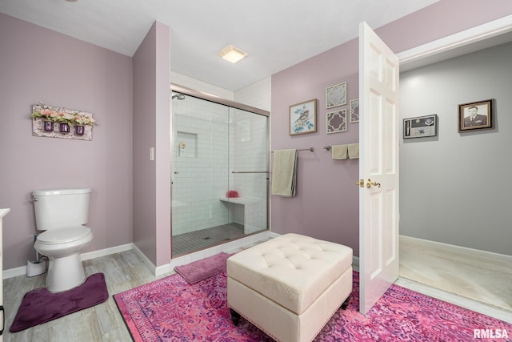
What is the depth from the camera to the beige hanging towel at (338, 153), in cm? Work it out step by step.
Edges: (331, 152), (347, 152)
Real size across the view ≈ 18.3 cm
Size in the image = 347 − 331 = 16 px
Focal length ≈ 210 px
Distance from the camera = focal length × real size ÷ size in the image = 210 × 18.3 ÷ 16 = 240.2 cm
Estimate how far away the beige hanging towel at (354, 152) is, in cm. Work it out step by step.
Edges: (353, 143), (353, 159)
Real size across the view ≈ 16.7 cm
Size in the image = 159 − 143 = 16 px
Distance from the camera = focal length × real size ÷ size in the image = 210 × 16.7 ÷ 16 = 219.2 cm
